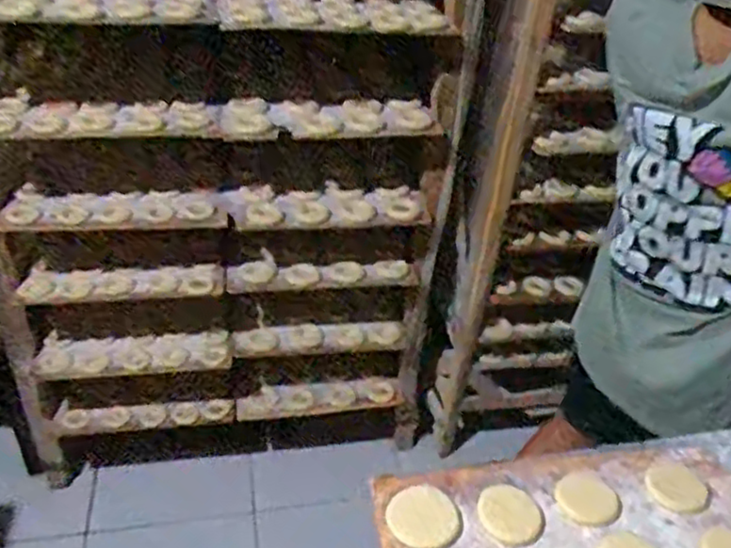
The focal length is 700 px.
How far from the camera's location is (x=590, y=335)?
117.8 centimetres

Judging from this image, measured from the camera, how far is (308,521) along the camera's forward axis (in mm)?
1745

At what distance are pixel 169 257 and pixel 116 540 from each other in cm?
77.4

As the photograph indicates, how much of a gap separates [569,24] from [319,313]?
814 millimetres

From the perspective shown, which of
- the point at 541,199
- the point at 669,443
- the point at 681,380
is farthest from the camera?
the point at 541,199

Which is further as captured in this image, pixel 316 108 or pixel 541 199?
pixel 541 199

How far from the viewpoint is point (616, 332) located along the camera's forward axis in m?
1.115

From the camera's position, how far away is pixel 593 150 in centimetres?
147.6

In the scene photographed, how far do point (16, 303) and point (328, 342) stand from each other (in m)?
0.673

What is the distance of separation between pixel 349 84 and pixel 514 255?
55.6cm

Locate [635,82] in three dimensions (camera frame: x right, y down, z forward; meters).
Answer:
(0.366, -0.260, 0.931)

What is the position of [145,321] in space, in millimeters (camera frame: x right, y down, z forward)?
(-474, 103, 1522)

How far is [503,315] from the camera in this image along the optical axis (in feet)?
5.565

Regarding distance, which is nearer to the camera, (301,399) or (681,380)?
(681,380)

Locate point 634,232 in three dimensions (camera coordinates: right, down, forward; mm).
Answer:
(405, -63, 1033)

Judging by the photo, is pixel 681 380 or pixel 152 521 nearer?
pixel 681 380

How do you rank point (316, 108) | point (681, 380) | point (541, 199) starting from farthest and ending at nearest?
point (541, 199) → point (316, 108) → point (681, 380)

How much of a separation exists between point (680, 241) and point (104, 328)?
3.802 ft

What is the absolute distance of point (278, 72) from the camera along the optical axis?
52.57 inches

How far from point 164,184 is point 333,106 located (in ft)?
1.207

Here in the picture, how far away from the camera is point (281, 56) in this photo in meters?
1.324

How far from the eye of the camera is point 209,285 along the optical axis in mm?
1513

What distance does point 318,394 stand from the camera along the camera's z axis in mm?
1722
